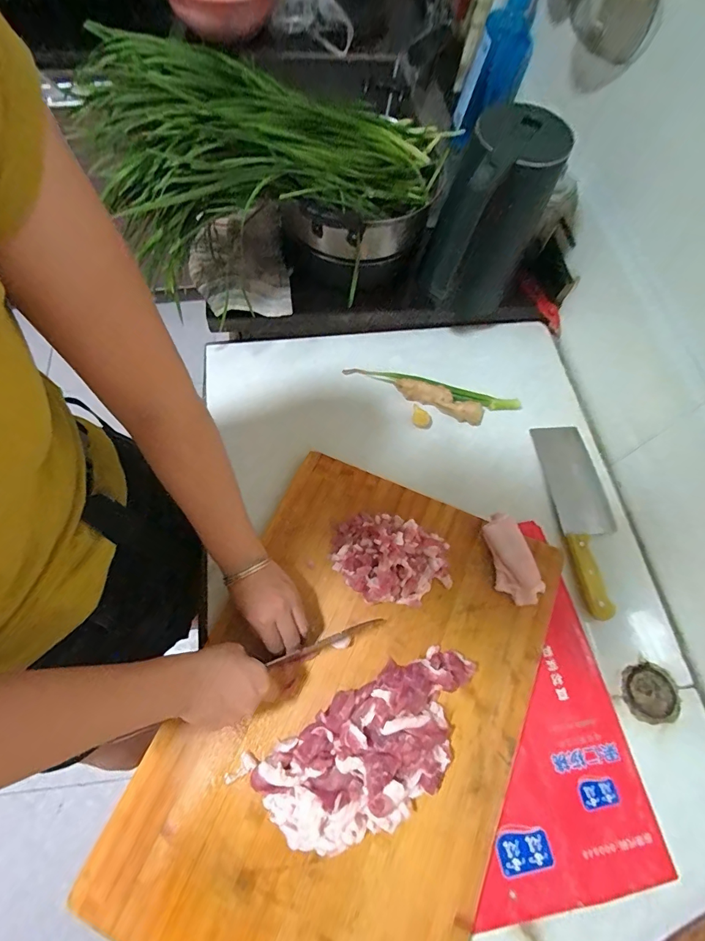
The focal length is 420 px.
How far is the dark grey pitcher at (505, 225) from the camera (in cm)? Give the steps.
Endpoints: (538, 106), (446, 309)
Physical span ≈ 33.4 cm
Apparent span = sqrt((538 - 446)^2 + (309 - 106)^2) = 223 px
Depth = focal length * physical span / apparent span = 420 * 33.4 / 223 = 62.9 cm
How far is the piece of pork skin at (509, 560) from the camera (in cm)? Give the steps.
Endpoints: (492, 516), (528, 605)
Physical span ≈ 11.8 cm
Apparent span = sqrt((528 - 492)^2 + (605 - 516)^2) = 96 px
Depth = focal length * physical span / apparent span = 420 * 11.8 / 96 = 51.6 cm
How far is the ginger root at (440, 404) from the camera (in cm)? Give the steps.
Endpoints: (393, 382), (483, 418)
Physical span ≈ 15.1 cm
Apparent span = sqrt((483 - 393)^2 + (418 - 382)^2) = 97 px
Depth = focal length * physical span / apparent span = 420 * 15.1 / 97 = 65.4 cm
